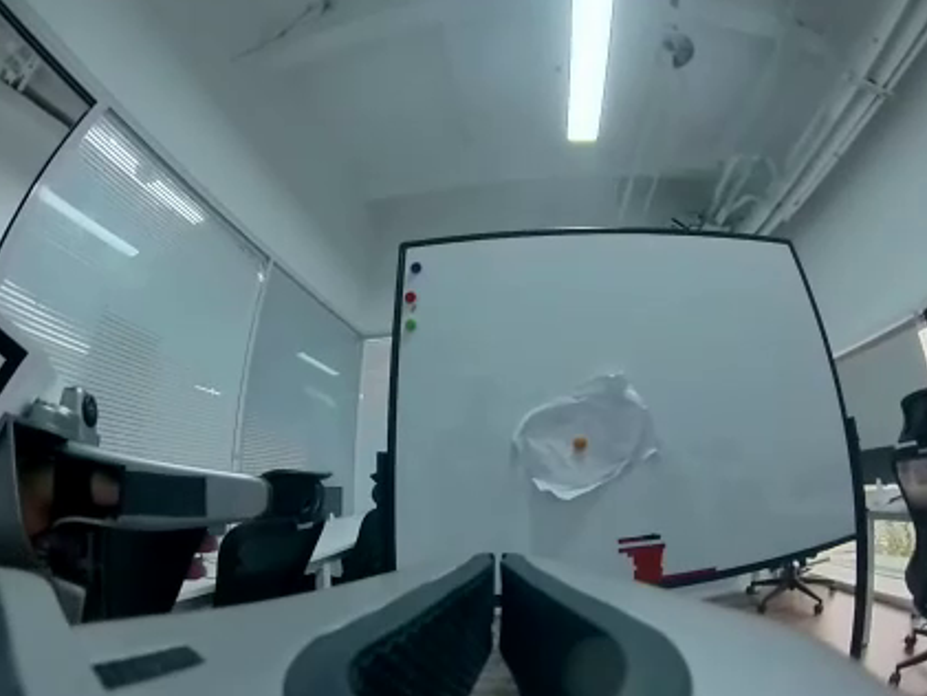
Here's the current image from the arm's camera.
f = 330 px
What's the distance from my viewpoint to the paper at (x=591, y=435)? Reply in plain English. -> Depth: 70.4 cm.
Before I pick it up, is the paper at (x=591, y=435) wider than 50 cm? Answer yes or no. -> no
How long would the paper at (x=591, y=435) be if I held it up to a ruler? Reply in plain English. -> 30.2 cm end to end.
